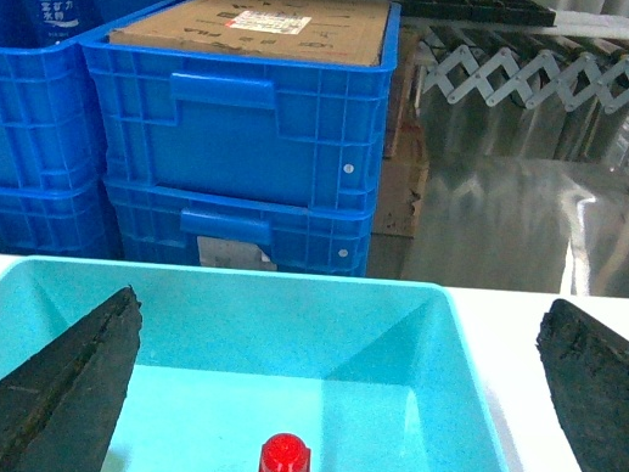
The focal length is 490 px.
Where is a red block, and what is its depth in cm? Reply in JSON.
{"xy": [285, 460], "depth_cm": 28.9}
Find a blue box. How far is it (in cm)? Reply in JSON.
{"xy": [386, 297], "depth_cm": 35.4}
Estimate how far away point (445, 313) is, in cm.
33.8
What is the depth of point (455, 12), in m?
1.442
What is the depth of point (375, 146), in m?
0.517
